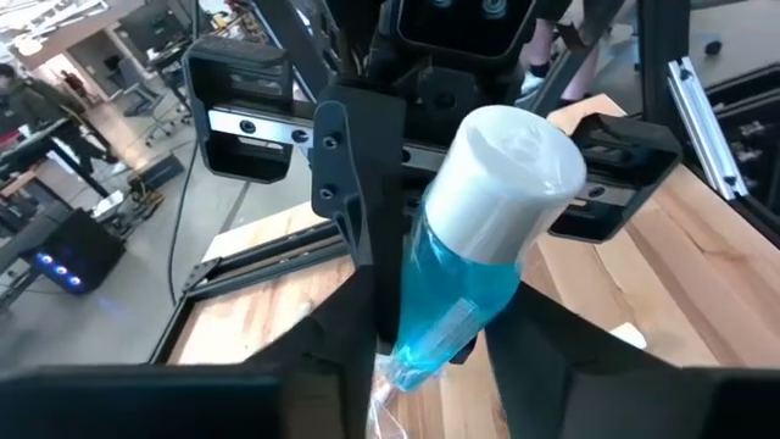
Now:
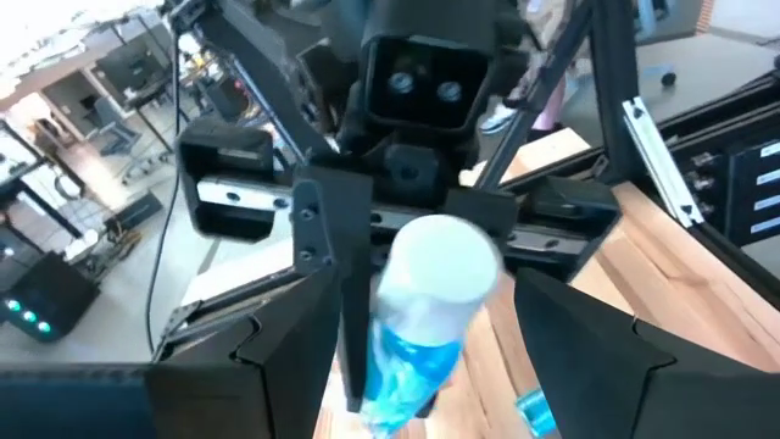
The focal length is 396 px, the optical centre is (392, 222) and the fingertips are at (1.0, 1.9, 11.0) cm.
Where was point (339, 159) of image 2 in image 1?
[367, 83]
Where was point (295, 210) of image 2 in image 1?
[316, 140]
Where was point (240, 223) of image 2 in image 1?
[255, 163]
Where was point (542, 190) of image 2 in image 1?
[591, 130]
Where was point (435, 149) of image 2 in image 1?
[475, 75]
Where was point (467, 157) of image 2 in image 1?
[508, 91]
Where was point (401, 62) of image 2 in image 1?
out of view
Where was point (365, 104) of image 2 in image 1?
[396, 23]
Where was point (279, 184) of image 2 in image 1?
[298, 117]
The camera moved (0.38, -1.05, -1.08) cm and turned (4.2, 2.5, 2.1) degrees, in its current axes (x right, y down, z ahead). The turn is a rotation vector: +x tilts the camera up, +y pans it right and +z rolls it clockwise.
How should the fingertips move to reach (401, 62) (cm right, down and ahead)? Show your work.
Match in image 1: out of view, so can't triangulate
Depth by eye ≈ 14.2 cm
Right of the camera = (x − centre x) × depth ÷ focal length = (401 − 392) × 14.2 ÷ 396 = 0.3 cm
Down from the camera = (y − centre y) × depth ÷ focal length = (62 − 222) × 14.2 ÷ 396 = -5.7 cm
From the fingertips = (right, down, depth) − fingertips = (0.3, -5.7, 14.2) − (1.0, 1.9, 11.0) = (-0.7, -7.6, 3.2) cm
Would closing now pinch that exact spot? no
